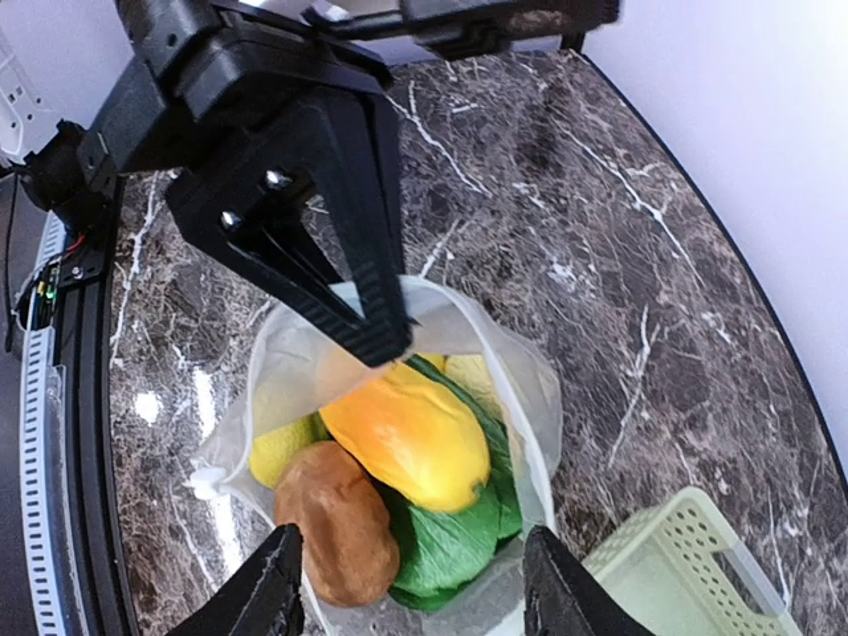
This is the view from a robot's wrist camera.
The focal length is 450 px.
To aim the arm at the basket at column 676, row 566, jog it 22 centimetres to the right and 23 centimetres down.
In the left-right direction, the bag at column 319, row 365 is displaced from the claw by 4 centimetres to the left.
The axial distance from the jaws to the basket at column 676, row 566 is 12 centimetres.
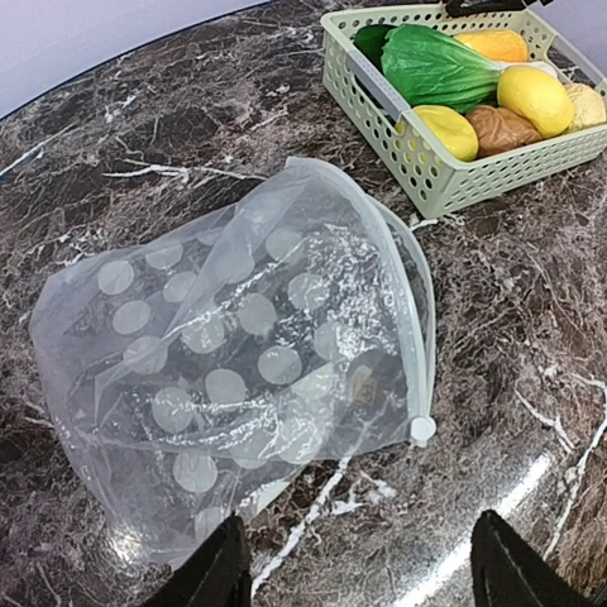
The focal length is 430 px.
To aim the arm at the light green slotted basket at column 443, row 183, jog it 6 centimetres to the right and 4 centimetres up.
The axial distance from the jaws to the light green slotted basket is 25 centimetres.
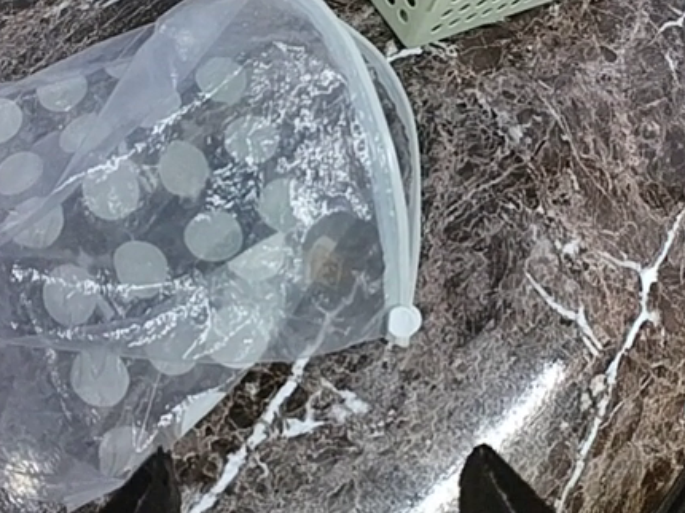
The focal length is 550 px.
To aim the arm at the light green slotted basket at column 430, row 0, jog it 6 centimetres to the right and 6 centimetres up.
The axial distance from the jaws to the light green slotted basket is 25 centimetres.
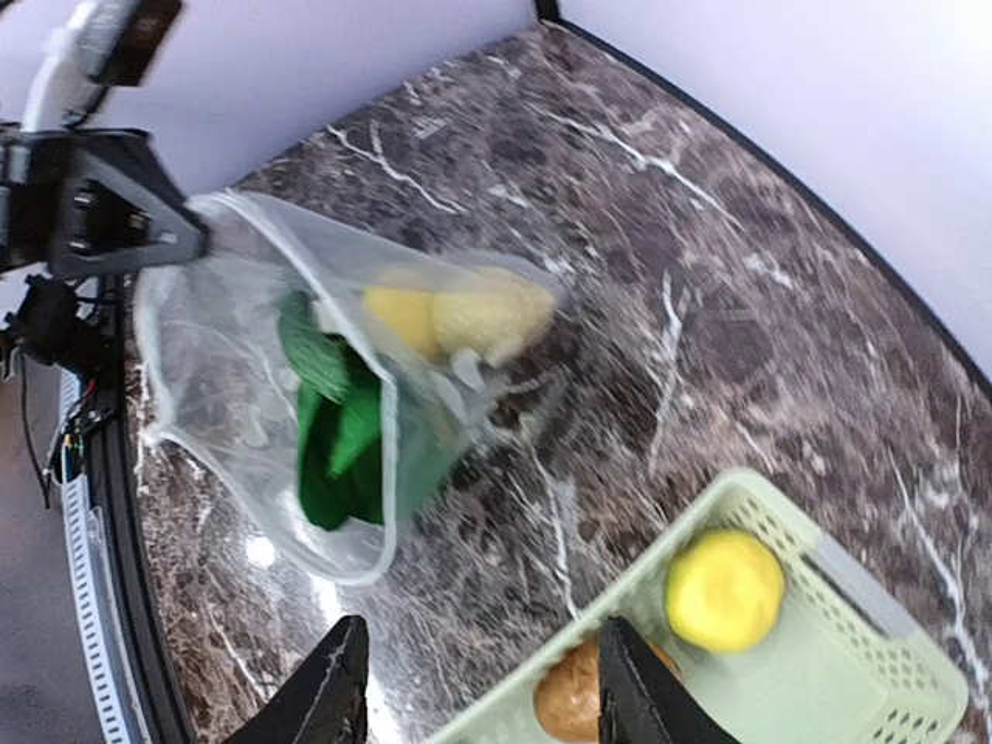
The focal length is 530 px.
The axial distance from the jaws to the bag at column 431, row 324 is 29 centimetres.
